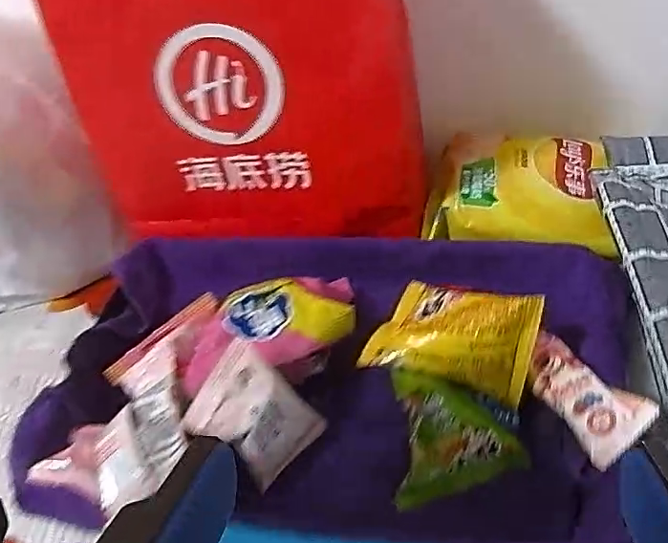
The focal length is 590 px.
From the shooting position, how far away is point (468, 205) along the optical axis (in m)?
0.394

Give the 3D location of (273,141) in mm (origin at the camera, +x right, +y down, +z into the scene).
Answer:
(-39, -82, 366)

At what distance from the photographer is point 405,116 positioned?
34.2cm

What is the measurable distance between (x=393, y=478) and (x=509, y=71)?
1.039 ft

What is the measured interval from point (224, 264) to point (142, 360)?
116 millimetres

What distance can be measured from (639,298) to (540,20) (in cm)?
23.3

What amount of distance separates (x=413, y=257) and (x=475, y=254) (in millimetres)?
41

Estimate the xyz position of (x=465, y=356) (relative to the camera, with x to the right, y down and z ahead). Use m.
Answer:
(0.064, 0.041, 0.279)

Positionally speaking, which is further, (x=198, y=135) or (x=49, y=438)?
(x=198, y=135)

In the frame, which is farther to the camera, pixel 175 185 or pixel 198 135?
pixel 175 185

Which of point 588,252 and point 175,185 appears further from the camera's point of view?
point 175,185

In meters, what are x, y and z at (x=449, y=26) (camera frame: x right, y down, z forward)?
(0.083, -0.188, 0.415)

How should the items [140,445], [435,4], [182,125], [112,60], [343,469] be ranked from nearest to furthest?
[140,445] → [343,469] → [112,60] → [182,125] → [435,4]

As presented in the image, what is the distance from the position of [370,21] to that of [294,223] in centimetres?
15.7

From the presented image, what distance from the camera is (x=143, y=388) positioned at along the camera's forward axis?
0.323 m

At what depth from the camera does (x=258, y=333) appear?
319 millimetres

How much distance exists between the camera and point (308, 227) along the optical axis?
1.339 feet

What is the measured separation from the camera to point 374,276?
1.317ft

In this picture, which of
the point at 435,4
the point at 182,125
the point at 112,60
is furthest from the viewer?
the point at 435,4

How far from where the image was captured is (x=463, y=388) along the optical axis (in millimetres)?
282

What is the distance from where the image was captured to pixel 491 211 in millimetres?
390

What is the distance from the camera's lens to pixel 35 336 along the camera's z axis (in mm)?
445

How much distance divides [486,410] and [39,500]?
26.8 cm
